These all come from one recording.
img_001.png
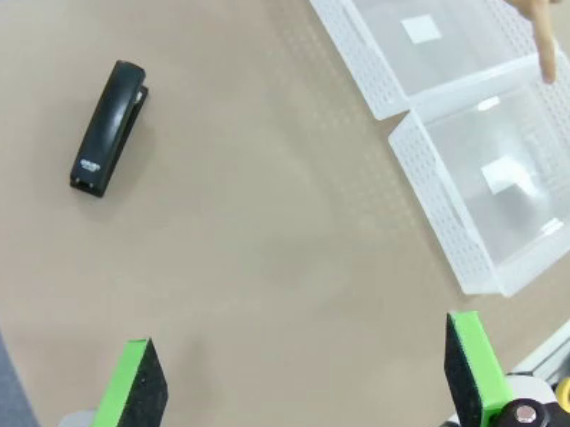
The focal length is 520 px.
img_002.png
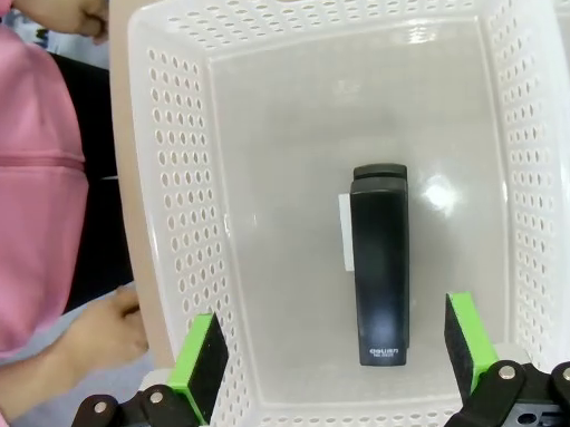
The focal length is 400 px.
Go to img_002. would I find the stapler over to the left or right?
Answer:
right
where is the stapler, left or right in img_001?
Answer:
left
